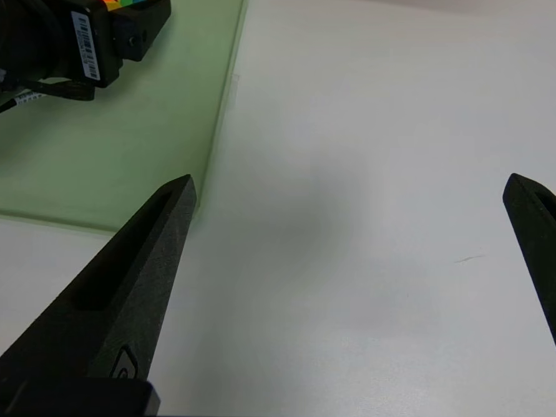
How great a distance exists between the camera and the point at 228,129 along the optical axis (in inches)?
12.60

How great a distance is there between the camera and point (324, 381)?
276 mm

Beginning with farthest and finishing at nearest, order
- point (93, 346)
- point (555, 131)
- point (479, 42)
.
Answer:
point (479, 42)
point (555, 131)
point (93, 346)

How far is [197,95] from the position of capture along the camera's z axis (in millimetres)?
326

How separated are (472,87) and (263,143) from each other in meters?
0.176

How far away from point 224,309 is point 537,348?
0.224 m

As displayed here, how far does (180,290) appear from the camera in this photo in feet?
0.971

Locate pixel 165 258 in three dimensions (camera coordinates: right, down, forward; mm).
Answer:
(-26, 12, 98)

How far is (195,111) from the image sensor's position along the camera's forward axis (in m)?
0.323

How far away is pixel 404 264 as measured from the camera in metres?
0.289

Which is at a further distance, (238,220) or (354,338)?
(238,220)

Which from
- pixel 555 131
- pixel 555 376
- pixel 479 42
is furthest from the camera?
pixel 479 42

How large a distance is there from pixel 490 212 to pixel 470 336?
9.2 centimetres

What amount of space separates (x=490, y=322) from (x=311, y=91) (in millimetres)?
220

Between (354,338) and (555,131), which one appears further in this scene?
(555,131)

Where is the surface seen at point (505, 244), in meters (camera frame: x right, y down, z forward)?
(0.170, 0.027, 0.288)

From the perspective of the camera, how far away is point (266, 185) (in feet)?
1.012

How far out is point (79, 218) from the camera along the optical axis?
31.1 centimetres

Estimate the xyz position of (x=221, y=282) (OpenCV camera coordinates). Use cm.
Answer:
(-4.0, 5.3, 29.5)

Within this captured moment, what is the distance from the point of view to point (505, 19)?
0.328m

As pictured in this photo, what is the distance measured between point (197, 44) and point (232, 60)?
3.2 cm

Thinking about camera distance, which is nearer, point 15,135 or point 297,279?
point 297,279

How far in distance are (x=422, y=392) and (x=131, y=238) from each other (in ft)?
0.826
